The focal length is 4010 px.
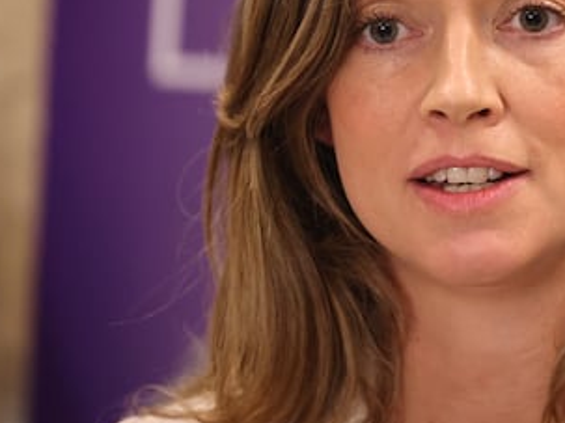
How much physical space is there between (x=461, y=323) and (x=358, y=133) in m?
0.23

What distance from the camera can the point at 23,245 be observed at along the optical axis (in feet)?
17.4

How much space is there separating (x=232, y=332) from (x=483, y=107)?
20.4 inches

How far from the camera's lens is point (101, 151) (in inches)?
200

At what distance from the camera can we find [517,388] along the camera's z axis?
11.1 feet

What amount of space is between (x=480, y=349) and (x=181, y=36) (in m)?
1.67

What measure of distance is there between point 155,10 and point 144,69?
0.27 feet

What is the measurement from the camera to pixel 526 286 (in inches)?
131

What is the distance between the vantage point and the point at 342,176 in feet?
11.0

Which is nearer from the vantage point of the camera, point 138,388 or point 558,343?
point 558,343

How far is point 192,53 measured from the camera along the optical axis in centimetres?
499

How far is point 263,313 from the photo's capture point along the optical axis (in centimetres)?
347

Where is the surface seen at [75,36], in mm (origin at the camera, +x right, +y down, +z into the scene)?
(-260, -221, 5065)

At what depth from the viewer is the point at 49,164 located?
5.10 metres

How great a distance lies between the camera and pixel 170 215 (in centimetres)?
507

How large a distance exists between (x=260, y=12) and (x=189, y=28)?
5.59 ft

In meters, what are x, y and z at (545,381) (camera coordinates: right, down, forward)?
(0.22, 0.14, 3.38)

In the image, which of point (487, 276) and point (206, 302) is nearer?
point (487, 276)

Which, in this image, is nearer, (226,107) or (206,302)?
(226,107)

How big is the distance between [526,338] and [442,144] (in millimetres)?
313

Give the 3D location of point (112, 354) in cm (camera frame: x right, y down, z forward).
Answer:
(-22, 18, 514)
